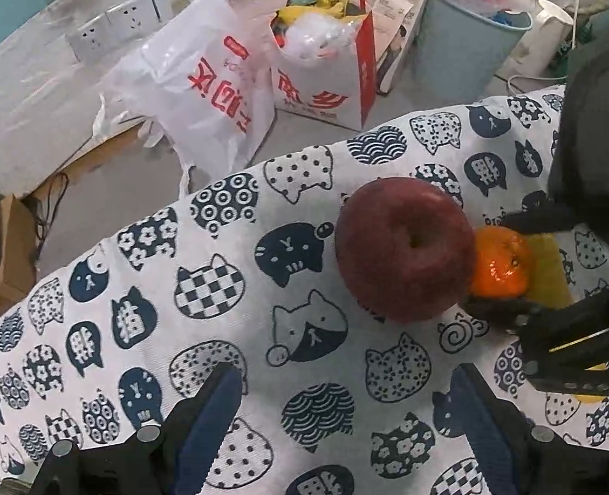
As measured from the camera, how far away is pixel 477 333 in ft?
0.61

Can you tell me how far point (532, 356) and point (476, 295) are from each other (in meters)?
0.06

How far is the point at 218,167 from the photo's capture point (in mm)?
564

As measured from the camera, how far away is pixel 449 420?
6.48 inches

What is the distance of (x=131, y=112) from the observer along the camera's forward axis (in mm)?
485

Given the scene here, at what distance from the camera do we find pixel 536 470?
0.05m

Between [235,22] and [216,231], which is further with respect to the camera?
[235,22]

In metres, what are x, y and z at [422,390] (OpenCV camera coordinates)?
(0.067, 0.083, 0.171)

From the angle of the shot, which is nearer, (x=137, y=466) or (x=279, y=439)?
(x=137, y=466)

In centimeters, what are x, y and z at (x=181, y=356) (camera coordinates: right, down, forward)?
(-6.8, 5.7, 16.4)

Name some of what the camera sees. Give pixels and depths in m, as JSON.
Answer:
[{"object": "apple", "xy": [404, 247], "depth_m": 0.136}]

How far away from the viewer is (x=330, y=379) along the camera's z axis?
171mm

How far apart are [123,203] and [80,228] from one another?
13.0 centimetres

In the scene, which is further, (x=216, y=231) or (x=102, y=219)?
(x=102, y=219)

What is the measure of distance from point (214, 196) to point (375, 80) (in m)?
0.57

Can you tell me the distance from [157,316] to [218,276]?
0.138 feet

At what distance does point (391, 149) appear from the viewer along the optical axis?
200mm

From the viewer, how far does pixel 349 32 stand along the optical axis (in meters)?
0.43
